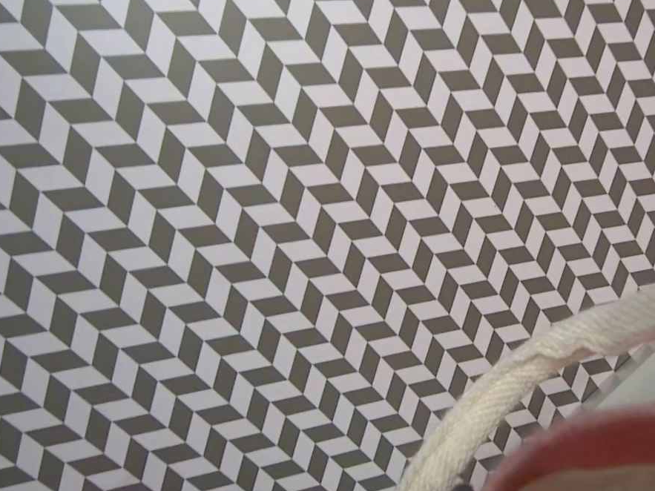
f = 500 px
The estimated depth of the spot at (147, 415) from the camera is 476mm.
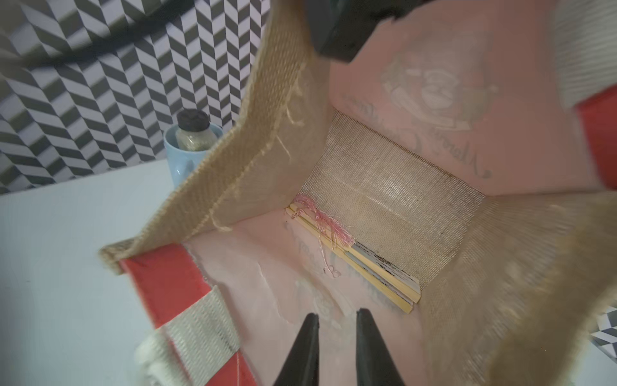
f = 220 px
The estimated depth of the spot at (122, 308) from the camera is 272mm.
